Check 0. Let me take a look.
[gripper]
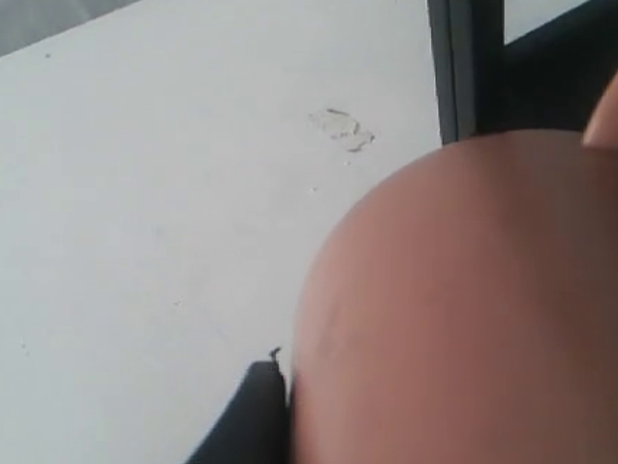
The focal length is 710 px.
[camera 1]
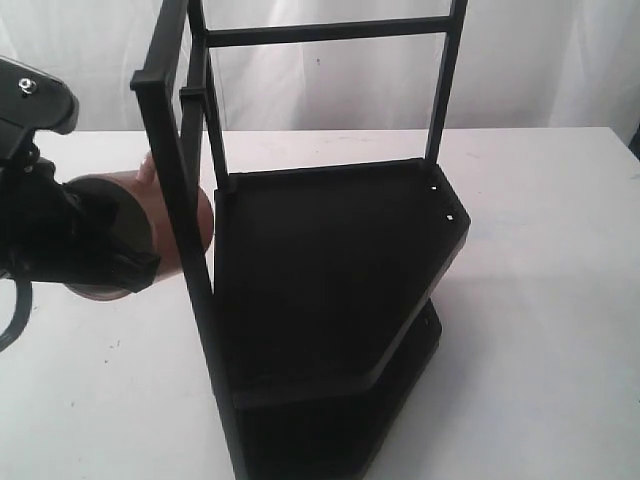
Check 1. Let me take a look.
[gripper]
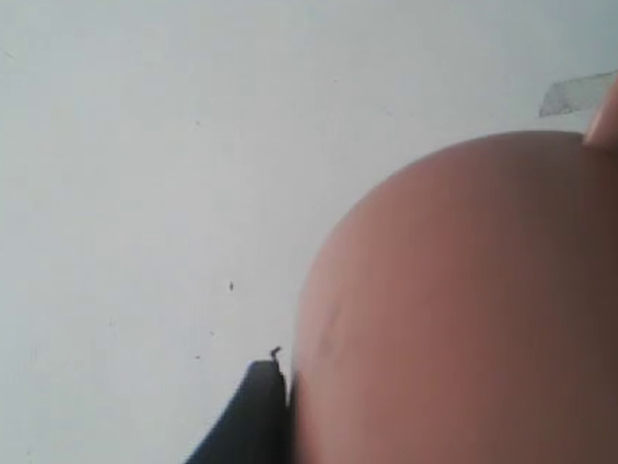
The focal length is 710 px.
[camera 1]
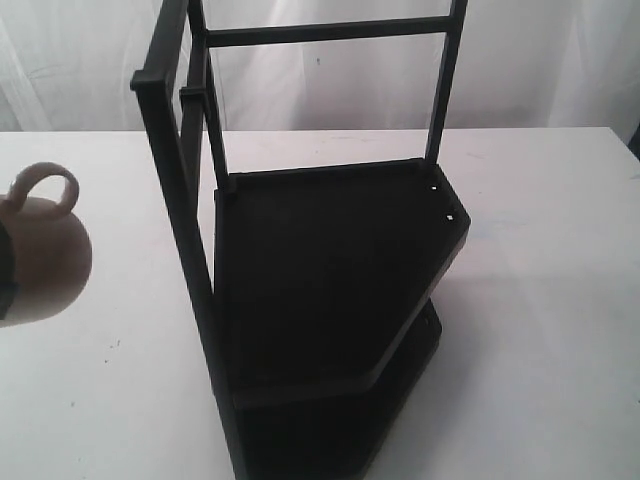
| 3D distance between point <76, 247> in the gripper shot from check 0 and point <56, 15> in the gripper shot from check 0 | 14.0 inches |
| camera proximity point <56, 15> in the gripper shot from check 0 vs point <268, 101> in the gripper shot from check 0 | point <268, 101> in the gripper shot from check 0 |
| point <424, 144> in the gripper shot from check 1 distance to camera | 15.8 inches |
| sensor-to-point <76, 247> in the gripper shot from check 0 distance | 18.3 inches |
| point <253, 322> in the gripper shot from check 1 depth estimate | 15.4 inches |
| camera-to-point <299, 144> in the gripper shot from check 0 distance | 19.0 inches |
